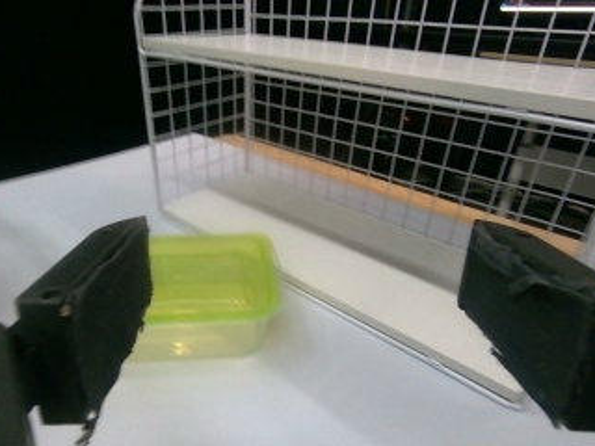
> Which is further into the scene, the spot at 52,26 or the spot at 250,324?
spot at 52,26
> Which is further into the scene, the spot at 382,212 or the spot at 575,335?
spot at 382,212
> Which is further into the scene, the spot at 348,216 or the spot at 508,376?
spot at 348,216
